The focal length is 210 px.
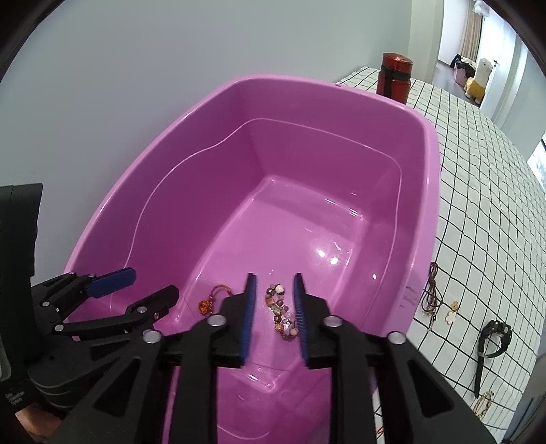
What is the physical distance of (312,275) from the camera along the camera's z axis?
278 mm

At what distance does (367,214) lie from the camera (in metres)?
0.294

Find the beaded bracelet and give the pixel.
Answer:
(281,309)

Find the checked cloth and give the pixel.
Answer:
(478, 191)

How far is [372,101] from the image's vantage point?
166 millimetres

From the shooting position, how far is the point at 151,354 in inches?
2.11

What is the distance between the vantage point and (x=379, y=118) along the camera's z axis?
0.175m

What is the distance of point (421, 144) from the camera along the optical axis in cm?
13.5

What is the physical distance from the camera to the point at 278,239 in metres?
0.309

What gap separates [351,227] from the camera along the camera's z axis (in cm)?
29.9

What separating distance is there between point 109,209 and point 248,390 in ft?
0.889

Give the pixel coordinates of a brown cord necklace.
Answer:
[430, 293]

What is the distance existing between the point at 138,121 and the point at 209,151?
109 millimetres

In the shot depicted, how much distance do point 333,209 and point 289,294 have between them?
14.5 centimetres

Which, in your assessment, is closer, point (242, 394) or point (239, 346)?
point (239, 346)

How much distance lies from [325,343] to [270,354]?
20.8 centimetres

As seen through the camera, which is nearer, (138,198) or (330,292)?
(138,198)

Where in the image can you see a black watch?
[491, 341]

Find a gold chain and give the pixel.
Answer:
(482, 402)

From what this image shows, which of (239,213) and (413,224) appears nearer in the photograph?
(413,224)

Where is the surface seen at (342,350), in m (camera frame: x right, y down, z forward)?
(0.023, 0.040, 0.060)

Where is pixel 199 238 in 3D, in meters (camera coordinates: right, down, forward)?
(-0.107, 0.008, 0.289)
